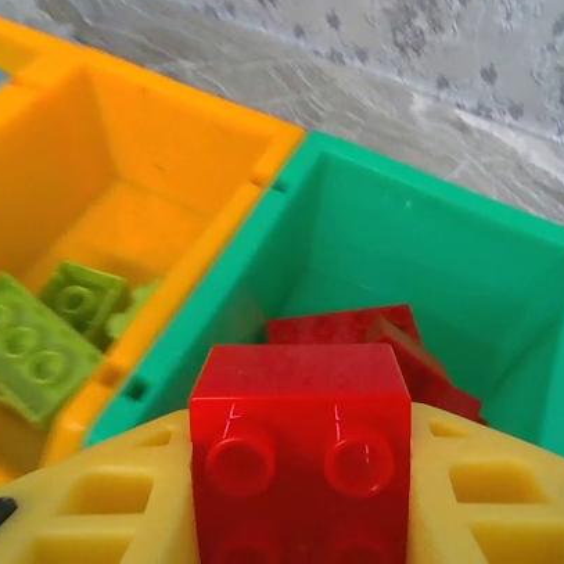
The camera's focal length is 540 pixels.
In the image seen by the wrist camera, must the arm shift upward or downward to aim at the red lego at (304,433)?
Up
How distant is the green container at (471,273) from the gripper fingertips?
14 cm
For this image, determine the depth of the red lego at (304,433).
7 cm
